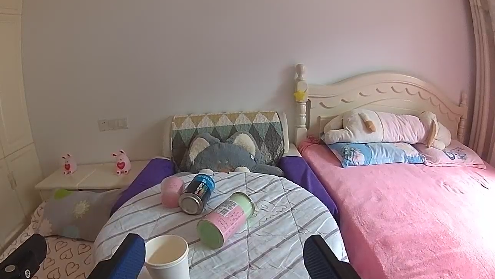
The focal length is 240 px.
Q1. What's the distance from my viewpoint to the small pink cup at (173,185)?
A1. about 61.5 cm

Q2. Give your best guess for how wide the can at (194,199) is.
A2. about 5.9 cm

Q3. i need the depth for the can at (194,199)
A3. about 55.7 cm

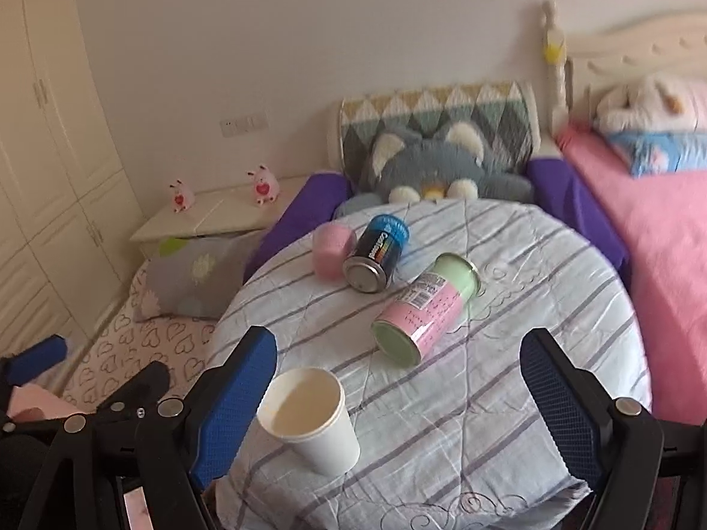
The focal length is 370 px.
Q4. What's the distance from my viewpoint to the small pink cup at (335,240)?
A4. about 53.5 cm

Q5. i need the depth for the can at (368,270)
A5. about 47.7 cm

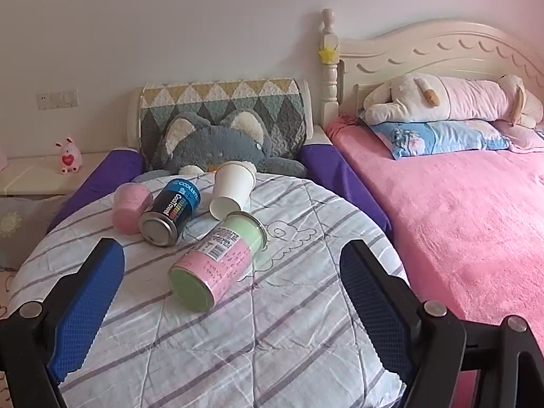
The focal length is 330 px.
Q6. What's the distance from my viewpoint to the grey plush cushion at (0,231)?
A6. about 100.7 cm

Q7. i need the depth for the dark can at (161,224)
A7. about 45.0 cm

